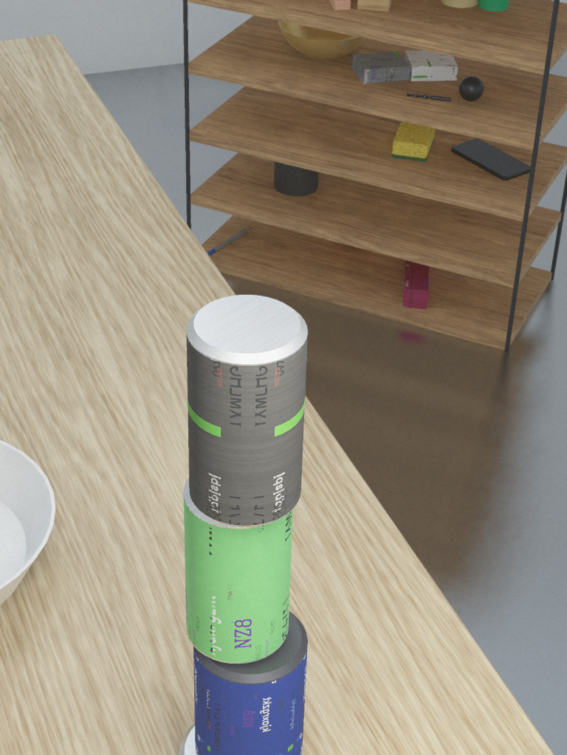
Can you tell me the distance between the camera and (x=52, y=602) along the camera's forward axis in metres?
1.129

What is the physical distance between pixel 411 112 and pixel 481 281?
17.65 inches

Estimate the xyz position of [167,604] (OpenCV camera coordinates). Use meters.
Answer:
(-0.093, 0.183, 1.130)

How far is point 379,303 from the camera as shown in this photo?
2.618 meters

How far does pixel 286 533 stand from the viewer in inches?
33.10

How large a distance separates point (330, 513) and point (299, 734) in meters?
0.312

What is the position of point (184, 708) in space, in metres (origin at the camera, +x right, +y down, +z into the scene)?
(-0.073, 0.246, 1.043)

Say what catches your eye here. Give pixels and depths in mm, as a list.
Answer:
- can [252,700]: 888 mm

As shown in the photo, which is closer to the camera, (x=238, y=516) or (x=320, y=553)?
(x=238, y=516)

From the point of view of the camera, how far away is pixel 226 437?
2.518ft

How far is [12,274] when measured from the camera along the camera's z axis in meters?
1.533

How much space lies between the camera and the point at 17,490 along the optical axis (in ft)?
3.966

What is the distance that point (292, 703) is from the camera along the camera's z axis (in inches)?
35.76

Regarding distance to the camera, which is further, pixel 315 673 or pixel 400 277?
pixel 400 277

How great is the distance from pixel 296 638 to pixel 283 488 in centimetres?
15.1

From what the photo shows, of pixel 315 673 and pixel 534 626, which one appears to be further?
pixel 534 626

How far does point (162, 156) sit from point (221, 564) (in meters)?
2.377

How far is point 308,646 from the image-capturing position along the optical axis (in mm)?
1096
